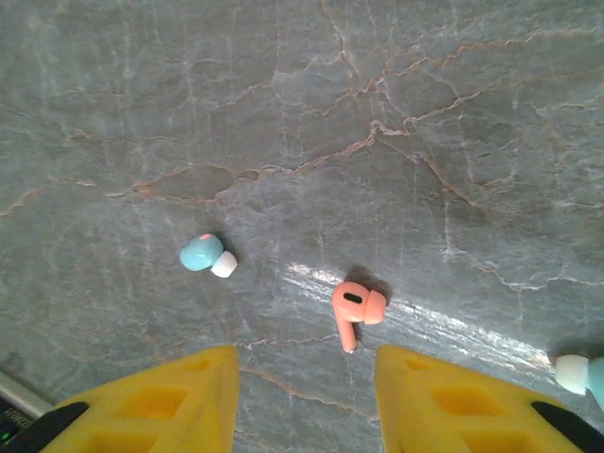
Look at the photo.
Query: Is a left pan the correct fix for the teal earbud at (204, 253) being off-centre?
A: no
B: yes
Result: B
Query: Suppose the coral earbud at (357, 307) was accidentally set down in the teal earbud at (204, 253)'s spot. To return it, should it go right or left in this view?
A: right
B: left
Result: A
